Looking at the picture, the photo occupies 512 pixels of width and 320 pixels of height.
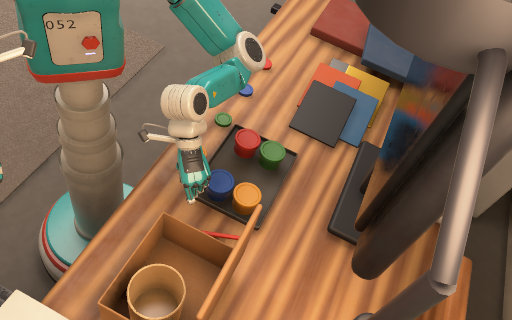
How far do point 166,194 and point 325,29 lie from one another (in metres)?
0.710

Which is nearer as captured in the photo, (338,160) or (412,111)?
(412,111)

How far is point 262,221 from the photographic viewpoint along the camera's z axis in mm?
867

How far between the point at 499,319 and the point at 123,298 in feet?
5.116

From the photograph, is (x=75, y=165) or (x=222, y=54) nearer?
(x=222, y=54)

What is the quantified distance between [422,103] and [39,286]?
4.477 ft

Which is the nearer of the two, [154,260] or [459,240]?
[459,240]

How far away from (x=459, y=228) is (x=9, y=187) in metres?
1.672

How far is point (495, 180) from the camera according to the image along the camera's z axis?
5.888 feet

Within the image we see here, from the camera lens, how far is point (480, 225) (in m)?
1.969

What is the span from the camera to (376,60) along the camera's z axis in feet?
3.901

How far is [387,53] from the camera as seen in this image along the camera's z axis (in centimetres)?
122.2

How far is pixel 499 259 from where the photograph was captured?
1.877 metres

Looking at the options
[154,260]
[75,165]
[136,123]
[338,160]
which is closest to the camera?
[154,260]

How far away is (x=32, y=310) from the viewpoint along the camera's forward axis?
69.5 centimetres

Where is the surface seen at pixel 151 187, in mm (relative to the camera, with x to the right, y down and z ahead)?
(-208, 55, 879)

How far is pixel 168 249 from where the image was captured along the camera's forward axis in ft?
2.639

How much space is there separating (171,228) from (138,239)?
0.077 m

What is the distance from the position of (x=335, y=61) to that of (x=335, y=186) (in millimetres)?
424

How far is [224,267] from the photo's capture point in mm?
547

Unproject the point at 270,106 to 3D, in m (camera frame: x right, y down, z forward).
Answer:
(0.036, -0.131, 1.085)

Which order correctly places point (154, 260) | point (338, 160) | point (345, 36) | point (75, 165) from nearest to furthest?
point (154, 260)
point (338, 160)
point (75, 165)
point (345, 36)

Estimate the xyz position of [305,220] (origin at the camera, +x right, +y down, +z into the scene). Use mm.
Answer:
(101, 124, 905)
